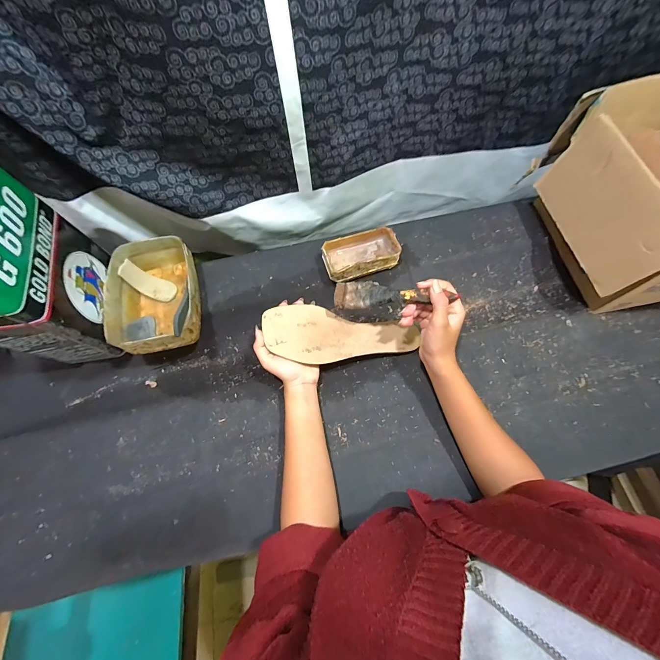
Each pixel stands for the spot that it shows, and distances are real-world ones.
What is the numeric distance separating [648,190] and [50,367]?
0.910 m

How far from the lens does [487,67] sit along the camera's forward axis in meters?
0.538

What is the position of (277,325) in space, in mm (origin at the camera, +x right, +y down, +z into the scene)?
(-74, -6, 432)

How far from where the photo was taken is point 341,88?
0.502 meters

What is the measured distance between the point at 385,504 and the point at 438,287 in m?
0.293

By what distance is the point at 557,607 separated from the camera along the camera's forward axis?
0.179 meters

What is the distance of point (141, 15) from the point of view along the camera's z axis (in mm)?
367

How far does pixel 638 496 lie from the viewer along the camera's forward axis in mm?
973

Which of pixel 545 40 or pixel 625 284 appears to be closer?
pixel 625 284

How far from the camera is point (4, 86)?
407 millimetres

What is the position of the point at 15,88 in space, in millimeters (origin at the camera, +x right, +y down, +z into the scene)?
(-433, -331, 416)

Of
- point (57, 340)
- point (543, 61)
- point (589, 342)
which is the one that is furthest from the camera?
point (543, 61)

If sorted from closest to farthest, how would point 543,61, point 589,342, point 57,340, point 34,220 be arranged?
point 34,220 → point 57,340 → point 589,342 → point 543,61

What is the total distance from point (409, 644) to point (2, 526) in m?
0.551

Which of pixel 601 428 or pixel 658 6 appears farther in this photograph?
pixel 658 6

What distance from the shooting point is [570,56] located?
0.539m

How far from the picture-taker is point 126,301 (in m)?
0.495

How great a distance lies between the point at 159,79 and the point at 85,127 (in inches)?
6.44

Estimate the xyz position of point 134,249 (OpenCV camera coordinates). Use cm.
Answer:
(-33.0, -13.6, 51.2)

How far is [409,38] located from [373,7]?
8.9 centimetres

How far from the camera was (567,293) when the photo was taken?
54.1cm

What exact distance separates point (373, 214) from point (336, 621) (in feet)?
2.689

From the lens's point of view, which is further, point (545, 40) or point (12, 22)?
point (545, 40)
